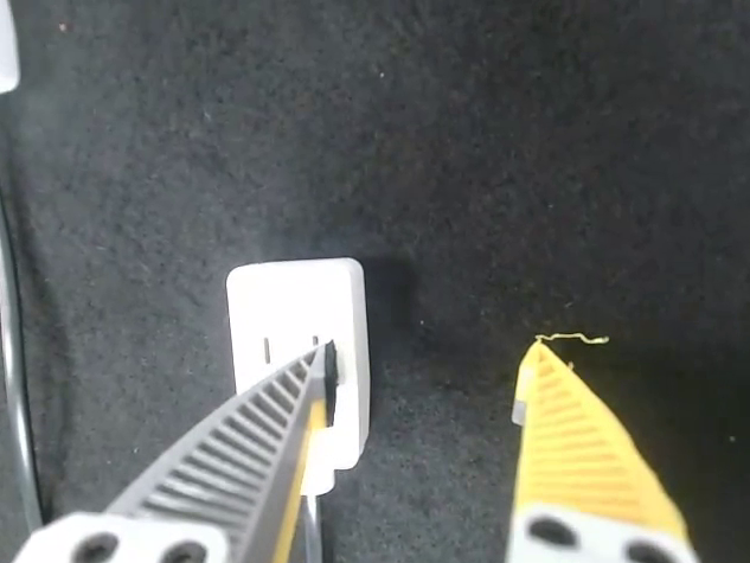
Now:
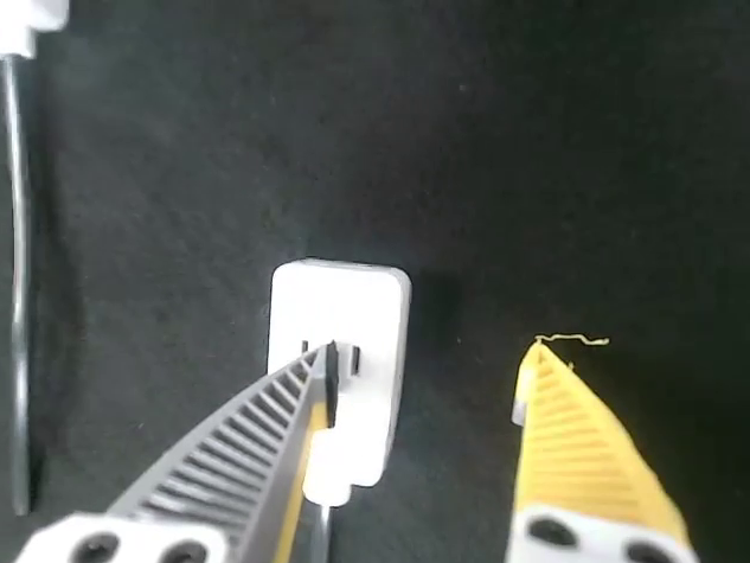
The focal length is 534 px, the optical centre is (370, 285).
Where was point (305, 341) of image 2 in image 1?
[266, 339]
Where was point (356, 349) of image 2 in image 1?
[314, 338]
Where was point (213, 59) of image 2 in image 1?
[150, 89]
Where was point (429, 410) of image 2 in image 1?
[403, 396]
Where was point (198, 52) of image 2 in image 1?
[135, 85]
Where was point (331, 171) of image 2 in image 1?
[272, 175]
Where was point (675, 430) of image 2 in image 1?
[657, 382]
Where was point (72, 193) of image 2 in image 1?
[44, 238]
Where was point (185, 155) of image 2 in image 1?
[138, 184]
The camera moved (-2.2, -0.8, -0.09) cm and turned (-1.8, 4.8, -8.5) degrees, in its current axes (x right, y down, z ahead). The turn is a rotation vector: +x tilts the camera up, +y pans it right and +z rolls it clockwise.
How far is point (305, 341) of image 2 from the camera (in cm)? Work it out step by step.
In image 1: (266, 339)
Lens distortion: small
Without the rotation = (266, 339) rotated by (1.8, -4.8, 8.5) degrees = (213, 303)
Disparity in x = 213 - 305 = -92 px
Pixels from centre = 213 - 370 = -157 px
Depth = (focal length * move right - pixels from centre * move ahead) / disparity = (534 * (-2.2) - (-157) * (-0.09)) / (-92) = (-1174.8 - 14.13) / (-92) = -1188.93 / (-92) = 12.9 cm
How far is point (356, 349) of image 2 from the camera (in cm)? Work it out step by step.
In image 1: (314, 338)
Lens distortion: small
Without the rotation = (314, 338) rotated by (1.8, -4.8, 8.5) degrees = (263, 309)
Disparity in x = 263 - 356 = -93 px
Pixels from centre = 263 - 370 = -107 px
Depth = (focal length * move right - pixels from centre * move ahead) / disparity = (534 * (-2.2) - (-107) * (-0.09)) / (-93) = (-1174.8 - 9.63) / (-93) = -1184.43 / (-93) = 12.7 cm
